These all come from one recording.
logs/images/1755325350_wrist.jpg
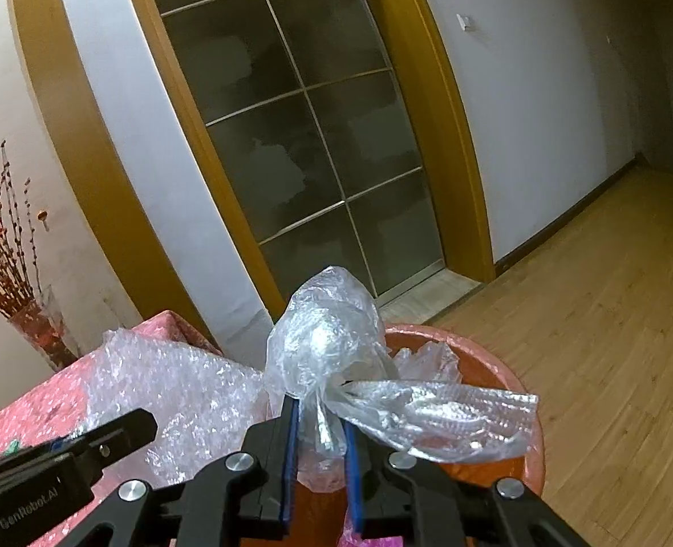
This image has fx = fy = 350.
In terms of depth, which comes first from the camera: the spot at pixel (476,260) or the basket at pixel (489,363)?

The basket at pixel (489,363).

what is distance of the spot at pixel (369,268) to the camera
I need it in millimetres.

1618 mm.

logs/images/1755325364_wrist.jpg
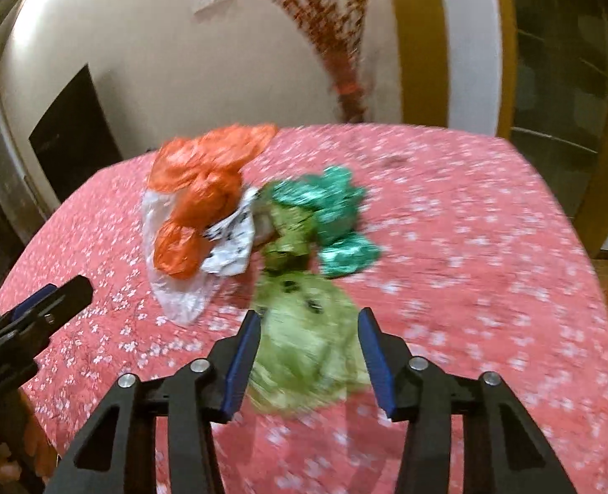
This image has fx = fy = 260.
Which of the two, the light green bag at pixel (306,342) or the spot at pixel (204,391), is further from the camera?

The light green bag at pixel (306,342).

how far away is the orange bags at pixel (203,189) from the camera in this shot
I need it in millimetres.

179 mm.

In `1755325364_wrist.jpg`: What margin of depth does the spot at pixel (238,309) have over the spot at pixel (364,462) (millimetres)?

85 mm.

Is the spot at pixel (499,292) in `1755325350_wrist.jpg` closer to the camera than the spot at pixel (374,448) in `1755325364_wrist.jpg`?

Nope.

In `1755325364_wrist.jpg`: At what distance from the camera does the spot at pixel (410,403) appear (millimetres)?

60 mm.

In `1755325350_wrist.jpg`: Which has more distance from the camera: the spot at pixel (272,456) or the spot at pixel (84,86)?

The spot at pixel (84,86).

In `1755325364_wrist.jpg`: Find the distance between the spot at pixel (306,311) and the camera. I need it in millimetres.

150 mm.

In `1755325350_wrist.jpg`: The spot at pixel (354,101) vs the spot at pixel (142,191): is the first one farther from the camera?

Yep.

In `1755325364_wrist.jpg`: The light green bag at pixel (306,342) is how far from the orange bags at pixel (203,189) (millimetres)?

130 mm.

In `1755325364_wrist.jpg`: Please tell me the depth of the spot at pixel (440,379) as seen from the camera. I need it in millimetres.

63 mm.

